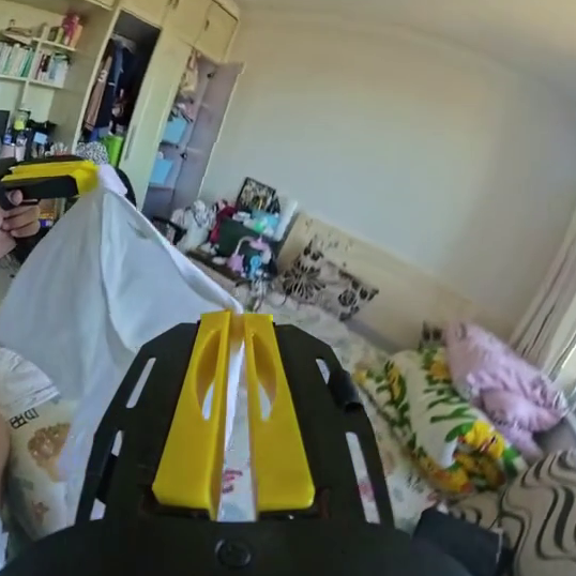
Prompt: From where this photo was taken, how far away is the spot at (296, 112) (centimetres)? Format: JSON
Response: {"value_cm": 256.7}

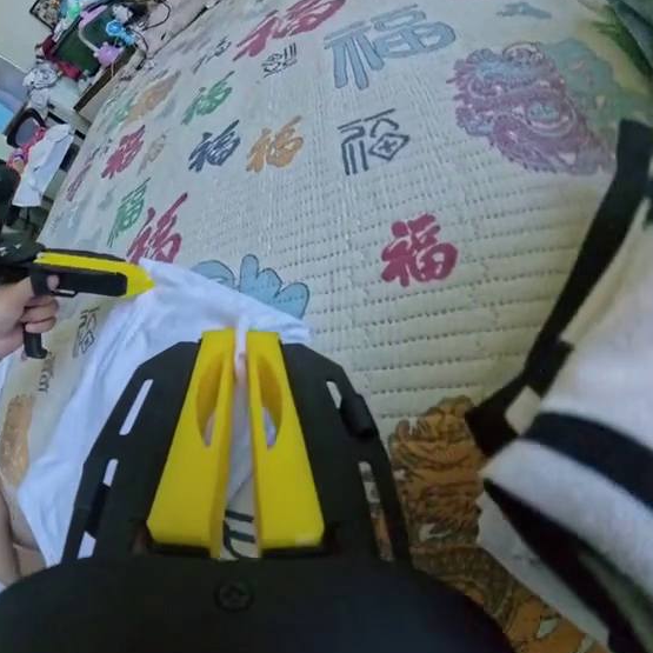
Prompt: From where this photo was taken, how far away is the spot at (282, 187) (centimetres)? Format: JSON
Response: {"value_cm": 28.6}

